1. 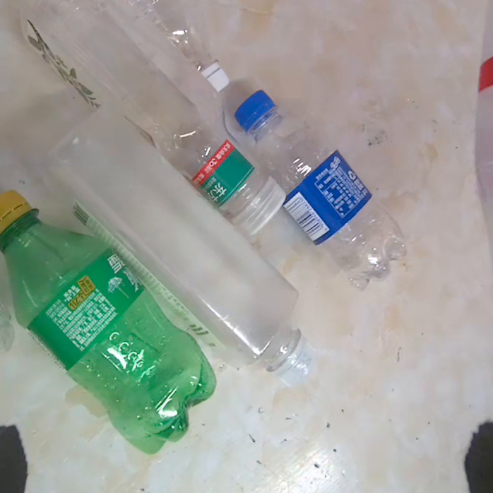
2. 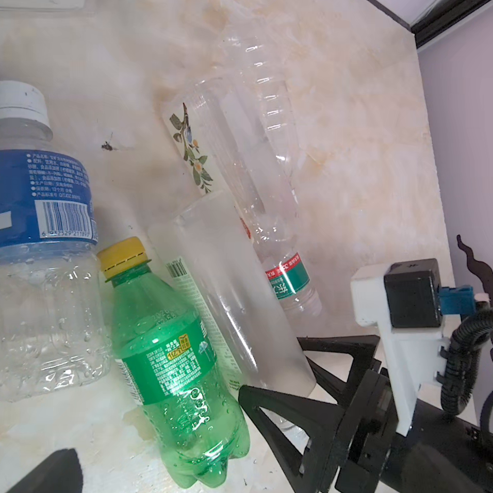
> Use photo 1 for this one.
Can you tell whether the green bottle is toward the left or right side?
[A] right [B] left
[B]
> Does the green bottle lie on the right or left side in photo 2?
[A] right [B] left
[B]
